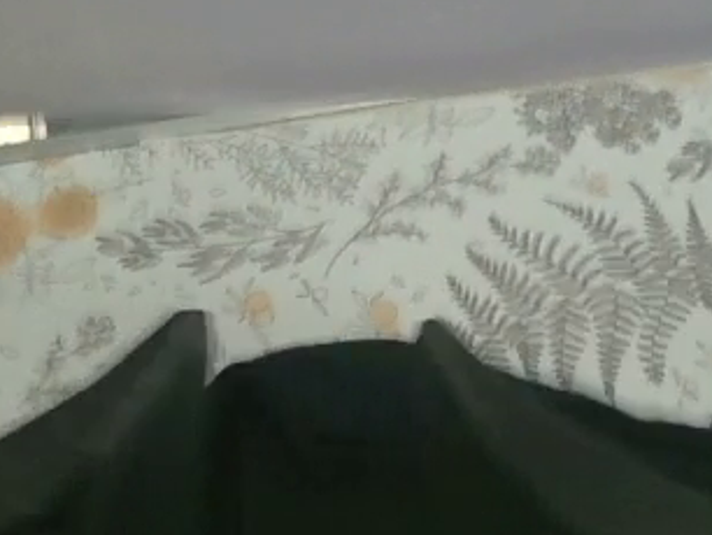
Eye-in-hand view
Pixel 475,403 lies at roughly 104 mm from the camera.
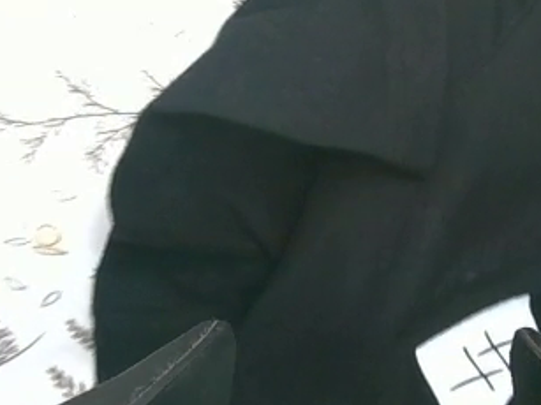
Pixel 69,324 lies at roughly 243 mm from the camera.
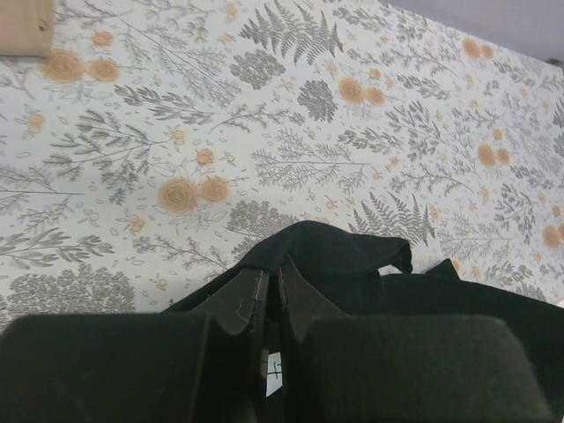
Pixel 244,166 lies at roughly 408 mm from the camera.
